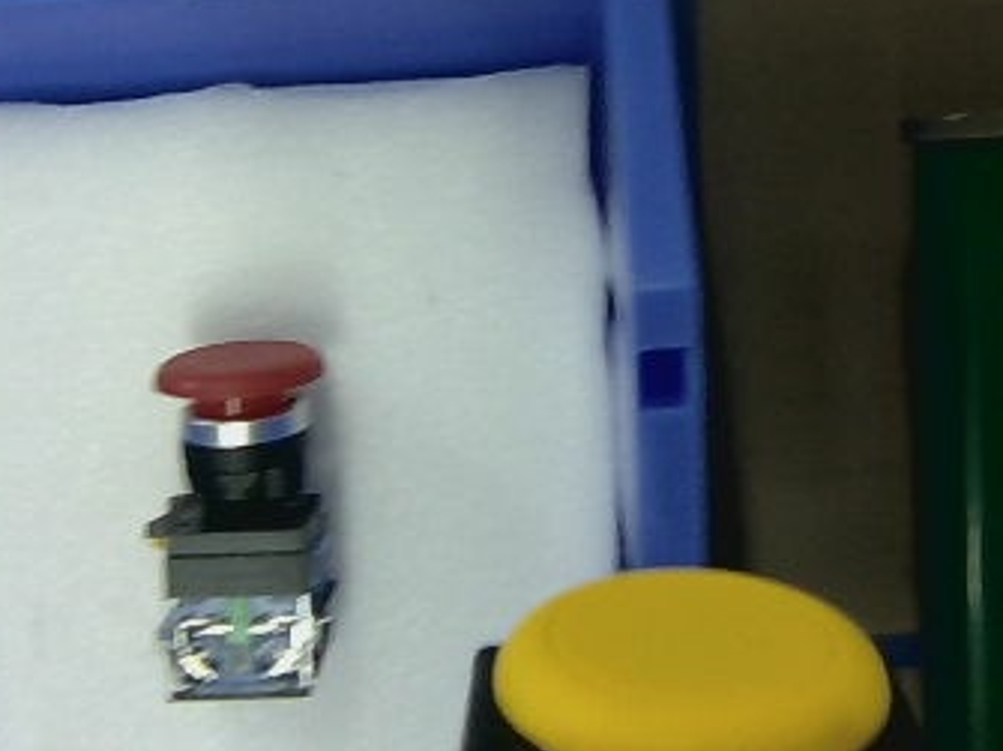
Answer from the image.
Need the red-capped button seen at (241, 375)'s length. No need to be exact. Reply in plain English.

It's about 34 millimeters long.

Edge to edge, how wide is the red-capped button seen at (241, 375)? No need to be exact. Reply in plain English.

18 millimeters, roughly.

